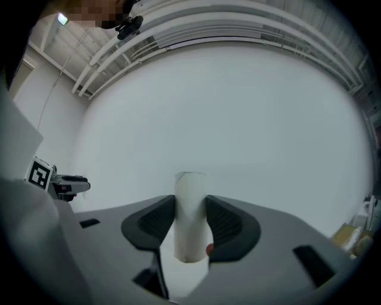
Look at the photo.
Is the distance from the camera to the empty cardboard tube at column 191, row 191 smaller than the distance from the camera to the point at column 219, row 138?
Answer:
Yep.
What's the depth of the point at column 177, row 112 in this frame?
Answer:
Approx. 44.4 centimetres.
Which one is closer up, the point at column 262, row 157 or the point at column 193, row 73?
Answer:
The point at column 262, row 157.
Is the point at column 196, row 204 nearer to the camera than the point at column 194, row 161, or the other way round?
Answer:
The point at column 196, row 204.
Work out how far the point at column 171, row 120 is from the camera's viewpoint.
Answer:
Approx. 44.0 centimetres.
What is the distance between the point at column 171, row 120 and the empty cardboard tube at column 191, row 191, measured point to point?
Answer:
Approx. 40.4 centimetres.
